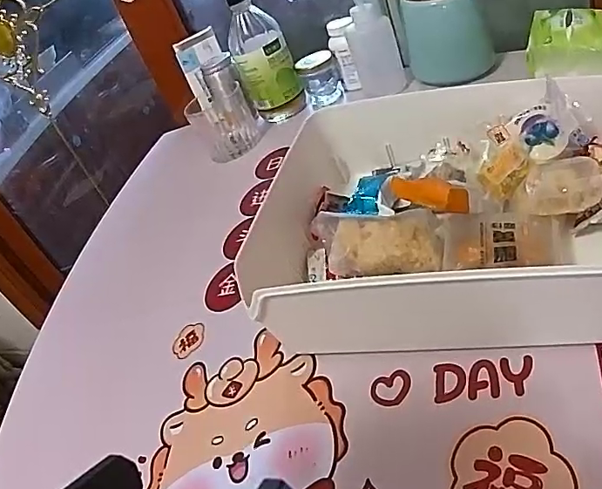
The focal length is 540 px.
Checking: how far is the spot at pixel <373, 318> from my camera right now?
0.35 metres

For this image, determine the depth of the spot at pixel <235, 72>.
0.74 metres

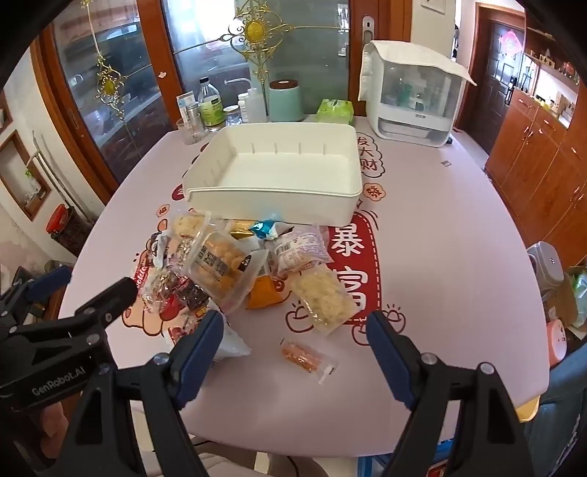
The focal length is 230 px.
Checking: how far is the spot at pixel <160, 145> from my camera right now?
0.66 metres

For this image, determine the depth of the spot at pixel <364, 204>.
0.41 metres

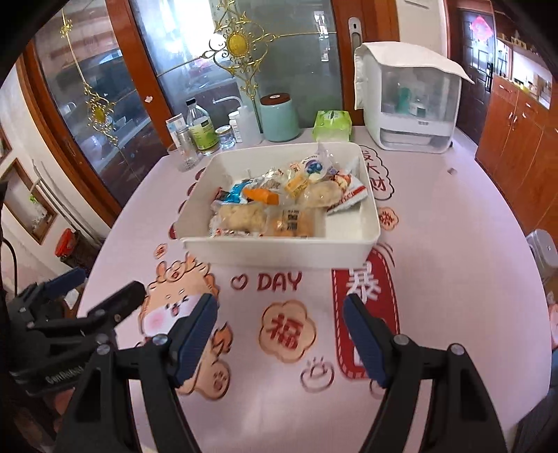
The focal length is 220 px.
Checking: how far is the spot at pixel <370, 336> from my camera right now?
0.08 metres

For this image, determine the depth of the spot at pixel <388, 317>.
0.26 metres

